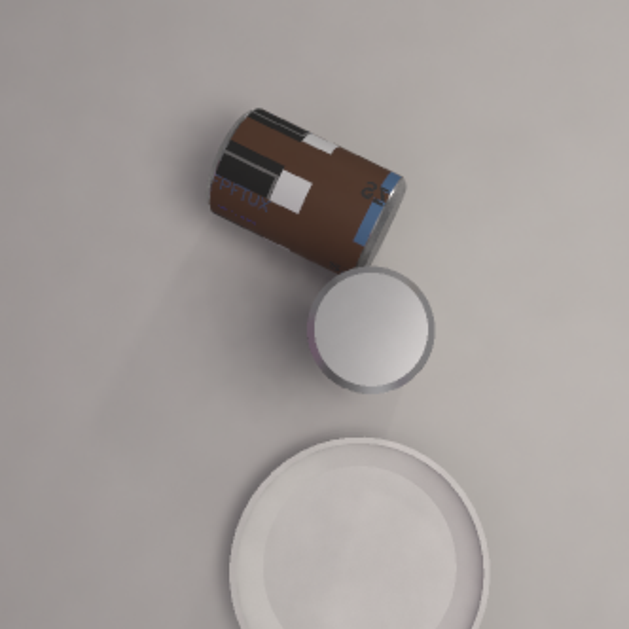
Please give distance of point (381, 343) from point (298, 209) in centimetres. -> 10.9cm.
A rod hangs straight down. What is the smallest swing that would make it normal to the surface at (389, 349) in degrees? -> 0°.
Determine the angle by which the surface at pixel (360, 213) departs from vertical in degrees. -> 85°.
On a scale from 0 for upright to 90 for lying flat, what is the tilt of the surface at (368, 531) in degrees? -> 90°.
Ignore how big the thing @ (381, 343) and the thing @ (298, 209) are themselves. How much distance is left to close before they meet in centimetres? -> 0.5cm.
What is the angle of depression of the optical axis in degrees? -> 84°.
